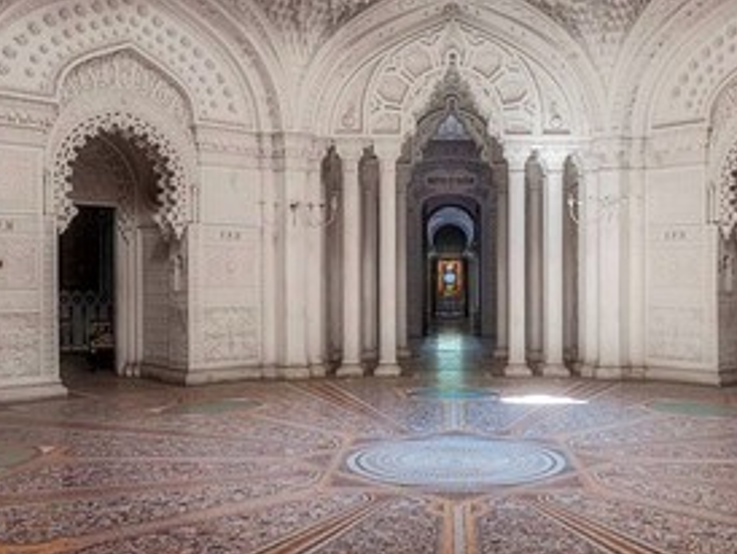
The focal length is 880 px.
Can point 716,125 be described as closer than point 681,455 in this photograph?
No

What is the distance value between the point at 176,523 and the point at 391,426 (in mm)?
3352

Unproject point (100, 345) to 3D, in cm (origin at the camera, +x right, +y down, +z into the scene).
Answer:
(-454, 117, 1581)

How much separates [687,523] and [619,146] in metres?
7.41

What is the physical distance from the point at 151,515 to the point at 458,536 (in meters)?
1.87

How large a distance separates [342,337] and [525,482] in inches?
276

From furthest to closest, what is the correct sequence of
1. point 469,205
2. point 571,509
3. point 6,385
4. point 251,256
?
1. point 469,205
2. point 251,256
3. point 6,385
4. point 571,509

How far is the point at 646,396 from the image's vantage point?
32.3ft

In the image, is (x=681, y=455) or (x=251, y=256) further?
(x=251, y=256)

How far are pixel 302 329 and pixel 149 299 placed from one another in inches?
86.6

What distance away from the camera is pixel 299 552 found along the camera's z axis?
4520 mm

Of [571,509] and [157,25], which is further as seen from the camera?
[157,25]

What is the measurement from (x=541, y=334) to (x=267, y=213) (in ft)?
14.4

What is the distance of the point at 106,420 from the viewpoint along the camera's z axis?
29.0 feet

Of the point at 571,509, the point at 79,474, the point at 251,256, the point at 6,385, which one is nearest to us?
the point at 571,509

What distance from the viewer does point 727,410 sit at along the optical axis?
344 inches

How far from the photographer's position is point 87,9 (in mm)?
10547

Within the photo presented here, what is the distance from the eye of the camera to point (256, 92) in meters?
11.9

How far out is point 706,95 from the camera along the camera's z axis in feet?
35.1

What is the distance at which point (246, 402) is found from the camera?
994 cm

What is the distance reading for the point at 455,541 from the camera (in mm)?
4617

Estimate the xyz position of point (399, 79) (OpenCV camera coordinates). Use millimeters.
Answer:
(461, -2767, 12224)

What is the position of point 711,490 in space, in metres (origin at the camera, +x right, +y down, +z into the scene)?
(2.25, 1.40, 5.53)
